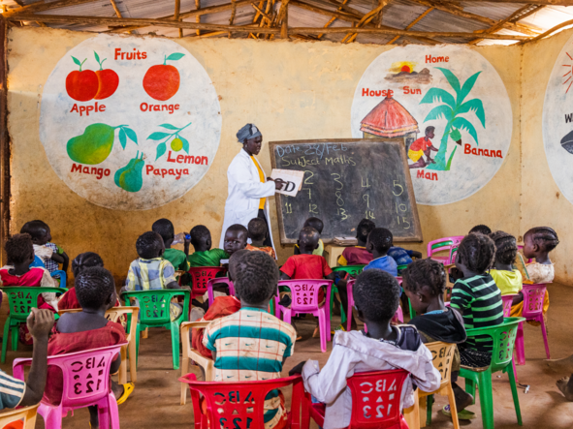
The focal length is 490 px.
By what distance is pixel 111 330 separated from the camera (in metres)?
2.07

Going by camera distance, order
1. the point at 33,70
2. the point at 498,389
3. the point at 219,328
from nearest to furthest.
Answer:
the point at 219,328 → the point at 498,389 → the point at 33,70

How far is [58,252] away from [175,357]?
196 cm

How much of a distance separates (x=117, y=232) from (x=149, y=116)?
1.57m

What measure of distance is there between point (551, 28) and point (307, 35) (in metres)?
5.05

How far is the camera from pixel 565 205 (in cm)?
639

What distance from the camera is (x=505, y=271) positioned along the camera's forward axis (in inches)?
120

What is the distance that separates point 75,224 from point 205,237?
2.88 metres

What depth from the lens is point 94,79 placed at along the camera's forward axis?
20.4 feet

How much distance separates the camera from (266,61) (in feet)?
21.6

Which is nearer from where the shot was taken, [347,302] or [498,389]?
[498,389]

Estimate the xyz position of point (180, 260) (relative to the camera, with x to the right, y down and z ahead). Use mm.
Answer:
(-834, 367, 3863)

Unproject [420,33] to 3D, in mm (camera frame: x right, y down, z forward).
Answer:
(1870, -2535, 6908)

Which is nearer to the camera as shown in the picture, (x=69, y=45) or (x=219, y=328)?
(x=219, y=328)

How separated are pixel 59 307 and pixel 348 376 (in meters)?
1.88

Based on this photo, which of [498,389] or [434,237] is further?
[434,237]

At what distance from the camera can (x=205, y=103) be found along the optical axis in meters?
6.47

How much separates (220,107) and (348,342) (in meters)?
5.33

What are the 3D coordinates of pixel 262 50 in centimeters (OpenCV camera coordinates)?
(-32, -218, 655)

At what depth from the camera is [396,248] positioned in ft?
13.5

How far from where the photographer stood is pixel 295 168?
21.0ft

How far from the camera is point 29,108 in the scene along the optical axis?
6091 millimetres

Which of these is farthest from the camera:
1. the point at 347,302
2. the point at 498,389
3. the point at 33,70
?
the point at 33,70
